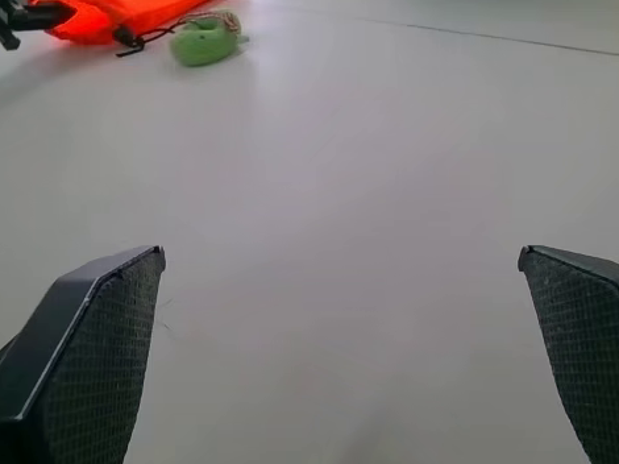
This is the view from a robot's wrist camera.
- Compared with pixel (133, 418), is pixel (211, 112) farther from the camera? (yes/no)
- yes
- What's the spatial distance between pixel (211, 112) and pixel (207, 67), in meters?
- They're about 0.084 meters apart.
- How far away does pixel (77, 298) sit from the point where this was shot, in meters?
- Around 0.070 meters.
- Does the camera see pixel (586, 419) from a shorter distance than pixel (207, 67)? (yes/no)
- yes
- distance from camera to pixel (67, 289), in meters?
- That's 0.072 meters.
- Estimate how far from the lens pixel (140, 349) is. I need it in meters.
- Close to 0.086 meters.
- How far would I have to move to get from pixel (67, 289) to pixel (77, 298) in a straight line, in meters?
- Best guess: 0.004 meters.
